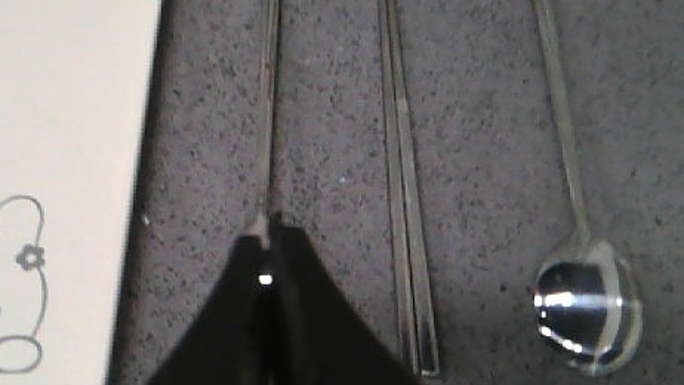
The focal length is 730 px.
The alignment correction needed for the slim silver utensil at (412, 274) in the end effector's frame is 5.5 centimetres to the right and 9.3 centimetres down.
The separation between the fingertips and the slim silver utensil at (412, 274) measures 17.6 centimetres.
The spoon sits 26.6 centimetres from the camera.
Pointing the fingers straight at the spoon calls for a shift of 11.7 centimetres to the right and 9.7 centimetres down.
